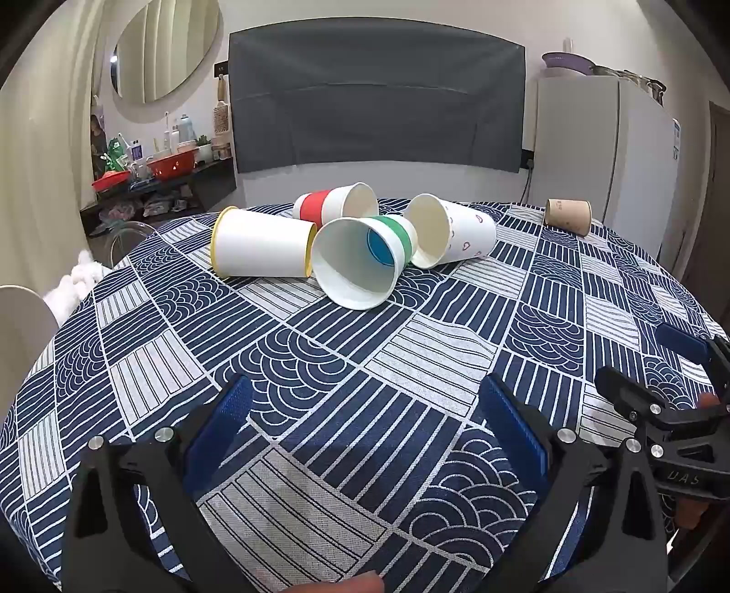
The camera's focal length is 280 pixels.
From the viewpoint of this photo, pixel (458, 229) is 9.4 inches away.
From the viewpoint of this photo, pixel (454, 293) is 9.7 inches away.
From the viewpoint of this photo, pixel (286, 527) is 3.6 inches away.
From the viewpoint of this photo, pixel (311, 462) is 4.8 inches away.
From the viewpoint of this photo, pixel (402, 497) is 4.2 inches away.
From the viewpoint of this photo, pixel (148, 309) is 8.8 inches away.
